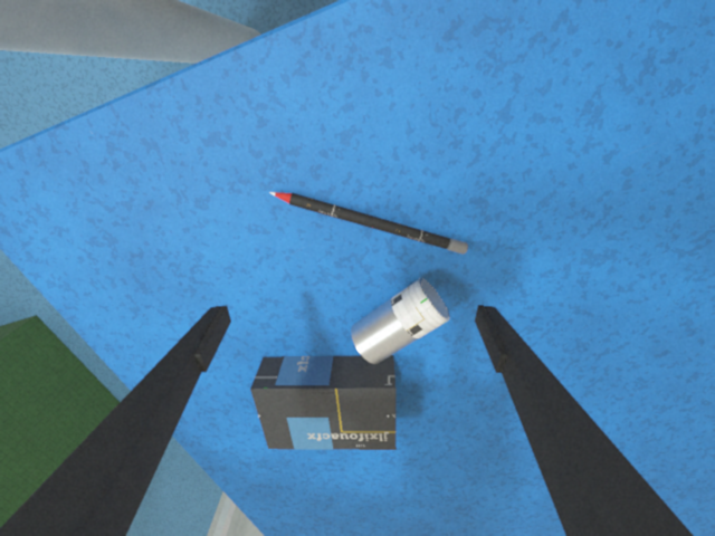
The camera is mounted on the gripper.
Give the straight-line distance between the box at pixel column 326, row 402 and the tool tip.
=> Looks like 140 millimetres.
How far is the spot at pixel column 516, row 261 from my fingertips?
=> The fingertips are 141 millimetres from the spot at pixel column 516, row 261.
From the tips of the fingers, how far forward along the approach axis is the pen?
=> The pen is 84 millimetres ahead.
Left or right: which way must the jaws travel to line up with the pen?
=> Right, that's it.
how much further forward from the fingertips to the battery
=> Around 57 millimetres to go.
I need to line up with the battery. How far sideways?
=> Best guess: 29 millimetres right.
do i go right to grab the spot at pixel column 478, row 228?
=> yes
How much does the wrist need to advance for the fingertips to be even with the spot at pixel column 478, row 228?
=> 89 millimetres more.
